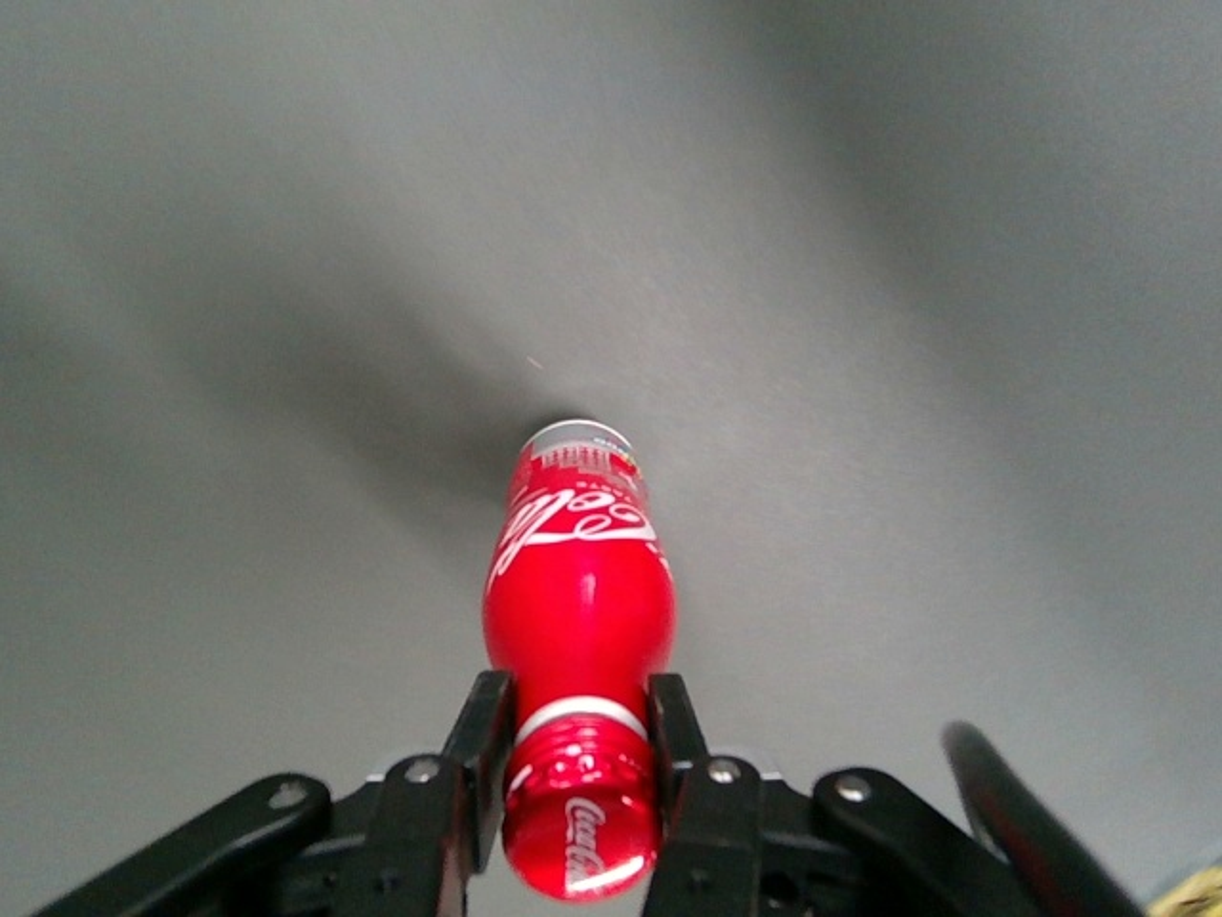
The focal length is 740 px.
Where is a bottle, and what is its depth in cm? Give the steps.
Location: (575, 593)
Endpoints: (491, 661), (665, 661)
Apparent size = 665 - 491 = 174 px
Physical size ~ 4.0 cm
Depth = focal length * physical size / apparent size = 740 * 4.0 / 174 = 17.0 cm
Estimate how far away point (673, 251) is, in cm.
29.3
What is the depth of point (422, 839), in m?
0.09
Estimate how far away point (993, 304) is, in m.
0.31
